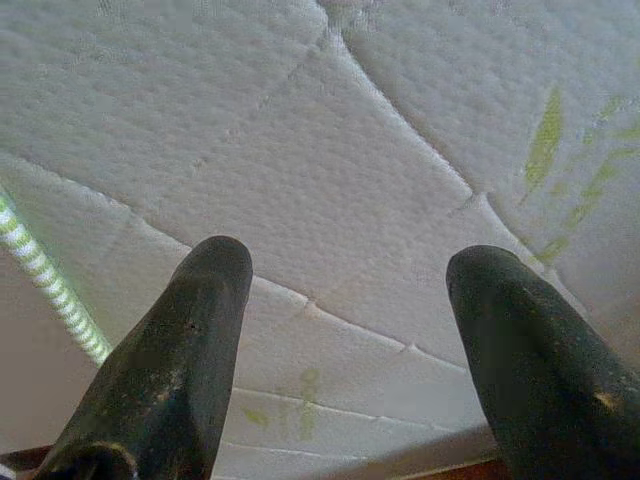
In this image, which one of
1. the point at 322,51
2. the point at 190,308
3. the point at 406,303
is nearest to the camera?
the point at 190,308

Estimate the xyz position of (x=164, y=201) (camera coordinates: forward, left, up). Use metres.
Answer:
(0.172, 0.067, 0.017)

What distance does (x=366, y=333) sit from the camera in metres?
0.295

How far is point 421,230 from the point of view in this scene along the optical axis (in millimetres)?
214

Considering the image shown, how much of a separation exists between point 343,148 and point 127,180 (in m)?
0.088

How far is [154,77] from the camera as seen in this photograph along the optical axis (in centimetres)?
13.3

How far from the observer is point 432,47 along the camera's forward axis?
0.462 ft

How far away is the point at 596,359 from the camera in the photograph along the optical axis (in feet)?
0.194

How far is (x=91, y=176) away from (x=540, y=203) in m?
0.217

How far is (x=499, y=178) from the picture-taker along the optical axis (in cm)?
19.7

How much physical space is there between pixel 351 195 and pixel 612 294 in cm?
27.8

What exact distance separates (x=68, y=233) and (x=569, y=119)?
0.745ft

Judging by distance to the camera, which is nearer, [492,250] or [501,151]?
[492,250]

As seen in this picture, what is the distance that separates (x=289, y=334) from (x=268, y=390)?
0.307ft

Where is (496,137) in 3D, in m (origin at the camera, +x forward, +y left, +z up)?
(0.177, -0.077, 0.045)

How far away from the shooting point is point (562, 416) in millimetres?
59

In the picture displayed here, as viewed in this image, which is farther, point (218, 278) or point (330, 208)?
point (330, 208)

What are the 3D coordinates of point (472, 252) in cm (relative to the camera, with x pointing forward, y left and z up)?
(9.6, -3.6, -0.3)

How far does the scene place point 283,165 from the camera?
0.168 metres

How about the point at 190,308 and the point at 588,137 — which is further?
the point at 588,137

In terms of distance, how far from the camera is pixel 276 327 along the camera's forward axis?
0.876 feet

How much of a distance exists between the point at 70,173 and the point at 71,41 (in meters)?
0.053

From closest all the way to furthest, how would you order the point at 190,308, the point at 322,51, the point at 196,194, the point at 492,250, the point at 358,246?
the point at 190,308
the point at 492,250
the point at 322,51
the point at 196,194
the point at 358,246
